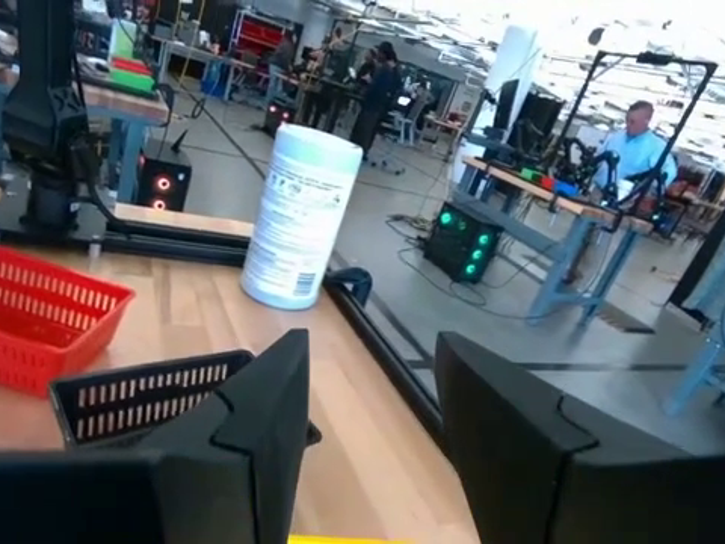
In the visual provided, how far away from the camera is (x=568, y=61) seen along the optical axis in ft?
14.795

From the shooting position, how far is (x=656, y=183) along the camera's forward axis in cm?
331.0

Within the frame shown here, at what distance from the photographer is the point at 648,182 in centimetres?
321.7

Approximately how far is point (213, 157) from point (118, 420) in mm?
3911

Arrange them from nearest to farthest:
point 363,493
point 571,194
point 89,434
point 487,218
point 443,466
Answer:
point 89,434, point 363,493, point 443,466, point 571,194, point 487,218

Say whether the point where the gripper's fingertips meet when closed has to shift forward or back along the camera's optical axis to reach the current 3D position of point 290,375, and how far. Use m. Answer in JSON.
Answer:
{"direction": "back", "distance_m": 0.029}

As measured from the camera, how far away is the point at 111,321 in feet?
1.341

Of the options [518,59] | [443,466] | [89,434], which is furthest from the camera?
[518,59]

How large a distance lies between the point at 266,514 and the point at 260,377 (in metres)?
0.021

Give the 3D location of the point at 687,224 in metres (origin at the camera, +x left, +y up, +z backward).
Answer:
(-2.920, 0.429, -4.566)

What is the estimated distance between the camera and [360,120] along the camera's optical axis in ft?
15.909

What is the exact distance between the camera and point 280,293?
0.609 meters

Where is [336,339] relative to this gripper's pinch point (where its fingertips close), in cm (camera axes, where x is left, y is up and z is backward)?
(3.7, -6.4, -48.7)

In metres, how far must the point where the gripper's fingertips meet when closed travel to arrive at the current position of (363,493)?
0.317

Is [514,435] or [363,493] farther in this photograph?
[363,493]

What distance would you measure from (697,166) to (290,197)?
15.748ft

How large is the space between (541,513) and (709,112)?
5166 mm

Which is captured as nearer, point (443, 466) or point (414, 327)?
point (443, 466)

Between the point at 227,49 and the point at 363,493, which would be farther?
the point at 227,49

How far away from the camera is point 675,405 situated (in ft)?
9.079

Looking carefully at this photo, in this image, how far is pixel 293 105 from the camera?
488.6 centimetres

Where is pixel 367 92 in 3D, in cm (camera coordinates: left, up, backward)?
(-4.4, 174.1, -475.9)

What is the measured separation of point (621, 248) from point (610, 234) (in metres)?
0.147

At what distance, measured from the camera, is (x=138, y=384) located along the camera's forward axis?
350 millimetres

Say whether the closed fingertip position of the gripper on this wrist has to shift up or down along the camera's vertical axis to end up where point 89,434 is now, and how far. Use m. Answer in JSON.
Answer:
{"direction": "down", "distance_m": 0.097}

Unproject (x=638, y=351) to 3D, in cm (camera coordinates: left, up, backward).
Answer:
(-187.3, -54.1, -344.8)

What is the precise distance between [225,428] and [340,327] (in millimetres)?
566
